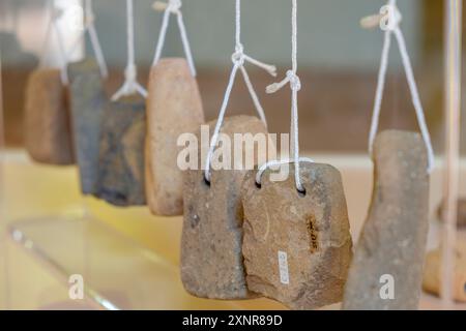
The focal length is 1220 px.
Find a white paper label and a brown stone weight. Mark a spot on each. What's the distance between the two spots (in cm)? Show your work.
White paper label: at (283, 268), depth ≈ 67.2 cm
Brown stone weight: at (216, 223), depth ≈ 71.5 cm
Offset in the image plane ≈ 4.3 cm
Depth offset = 71.5 − 67.2 = 4.3 cm
Straight-line distance = √(offset in the image plane² + depth offset²) = √(4.3² + 4.3²) = 6.1 cm
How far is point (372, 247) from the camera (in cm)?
61.4
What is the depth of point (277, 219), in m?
0.671
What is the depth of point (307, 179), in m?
0.660
